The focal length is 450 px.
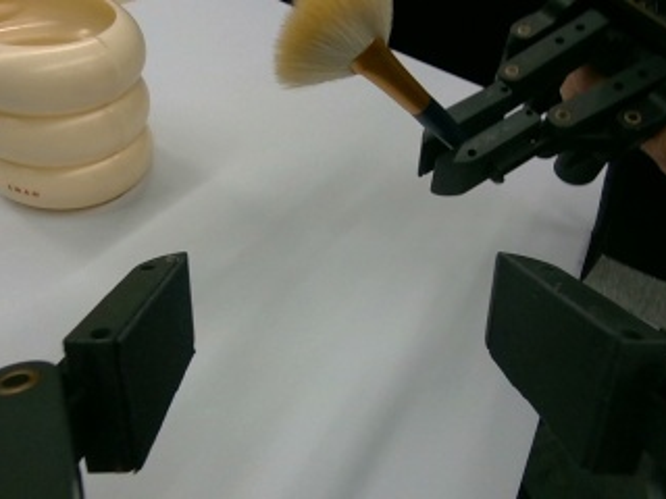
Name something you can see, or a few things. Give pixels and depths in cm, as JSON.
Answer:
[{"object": "brush", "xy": [336, 40], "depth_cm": 9.6}]

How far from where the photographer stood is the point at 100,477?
17.2 centimetres

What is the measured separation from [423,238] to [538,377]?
0.232 meters

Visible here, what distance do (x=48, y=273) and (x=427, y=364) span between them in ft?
0.681

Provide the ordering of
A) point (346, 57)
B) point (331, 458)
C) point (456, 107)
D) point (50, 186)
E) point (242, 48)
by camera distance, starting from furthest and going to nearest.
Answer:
point (242, 48) > point (50, 186) > point (331, 458) > point (456, 107) > point (346, 57)

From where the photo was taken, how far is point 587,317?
7.4 centimetres

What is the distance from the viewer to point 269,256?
0.272 metres

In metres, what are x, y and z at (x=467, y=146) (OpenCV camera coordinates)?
(0.048, -0.037, 0.166)

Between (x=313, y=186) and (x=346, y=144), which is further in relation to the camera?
(x=346, y=144)

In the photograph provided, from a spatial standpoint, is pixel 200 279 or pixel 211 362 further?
pixel 200 279

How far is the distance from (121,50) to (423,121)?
0.170m

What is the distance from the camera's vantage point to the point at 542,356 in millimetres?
85

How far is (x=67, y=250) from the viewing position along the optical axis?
0.791 ft

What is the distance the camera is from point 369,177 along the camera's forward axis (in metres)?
0.348

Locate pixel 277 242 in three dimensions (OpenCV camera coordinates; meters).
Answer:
(-0.035, -0.005, 0.282)

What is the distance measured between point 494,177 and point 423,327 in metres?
0.114

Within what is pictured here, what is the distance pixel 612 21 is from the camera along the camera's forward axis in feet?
0.617

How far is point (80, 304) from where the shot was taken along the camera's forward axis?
0.725ft
